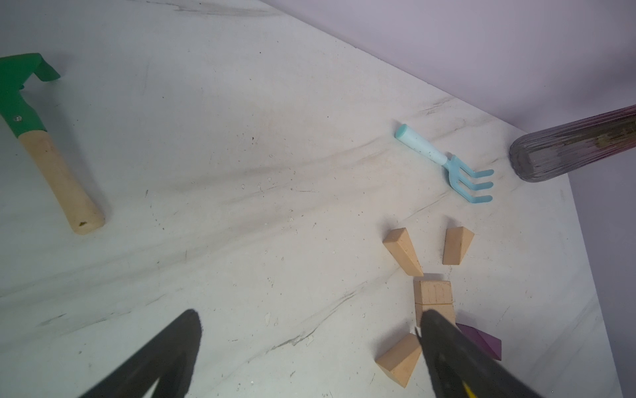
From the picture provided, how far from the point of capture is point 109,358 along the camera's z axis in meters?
0.19

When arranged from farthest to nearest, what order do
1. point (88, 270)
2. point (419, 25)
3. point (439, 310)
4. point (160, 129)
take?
point (419, 25), point (439, 310), point (160, 129), point (88, 270)

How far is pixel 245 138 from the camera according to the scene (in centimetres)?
28.7

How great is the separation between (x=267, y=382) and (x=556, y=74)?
0.70 m

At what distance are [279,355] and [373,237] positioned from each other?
18.1 cm

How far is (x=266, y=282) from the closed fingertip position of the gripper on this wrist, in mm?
174

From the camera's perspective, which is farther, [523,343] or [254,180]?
[523,343]

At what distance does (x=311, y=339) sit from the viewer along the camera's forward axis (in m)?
0.26

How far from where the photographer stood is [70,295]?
194 millimetres

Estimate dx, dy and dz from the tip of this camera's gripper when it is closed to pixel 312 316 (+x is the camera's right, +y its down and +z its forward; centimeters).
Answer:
(-0.1, 8.3, 17.0)

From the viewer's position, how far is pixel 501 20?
366mm

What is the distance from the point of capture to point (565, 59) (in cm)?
41.4

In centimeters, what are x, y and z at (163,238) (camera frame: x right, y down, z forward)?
(-15.3, 4.0, 22.9)

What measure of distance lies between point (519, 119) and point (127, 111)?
775mm

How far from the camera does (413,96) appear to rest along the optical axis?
431 millimetres

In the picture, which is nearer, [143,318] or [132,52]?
[143,318]

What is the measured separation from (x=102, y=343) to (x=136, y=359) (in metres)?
0.20

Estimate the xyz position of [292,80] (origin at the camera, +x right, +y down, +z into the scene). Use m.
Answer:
(-0.030, -0.162, 0.335)

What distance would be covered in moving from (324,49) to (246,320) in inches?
15.25

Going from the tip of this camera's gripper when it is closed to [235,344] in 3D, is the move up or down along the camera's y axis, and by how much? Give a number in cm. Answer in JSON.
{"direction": "down", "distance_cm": 9.2}

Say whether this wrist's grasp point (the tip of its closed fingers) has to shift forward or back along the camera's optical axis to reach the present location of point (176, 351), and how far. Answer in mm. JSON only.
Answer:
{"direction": "back", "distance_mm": 17}

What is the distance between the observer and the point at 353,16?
379 millimetres

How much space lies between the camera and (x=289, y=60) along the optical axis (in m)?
0.34

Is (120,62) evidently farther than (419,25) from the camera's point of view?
No

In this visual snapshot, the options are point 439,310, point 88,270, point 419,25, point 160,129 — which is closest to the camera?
point 88,270

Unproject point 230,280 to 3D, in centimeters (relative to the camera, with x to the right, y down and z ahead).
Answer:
(-9.0, 8.5, 24.2)

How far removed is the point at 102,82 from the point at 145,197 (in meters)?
0.13
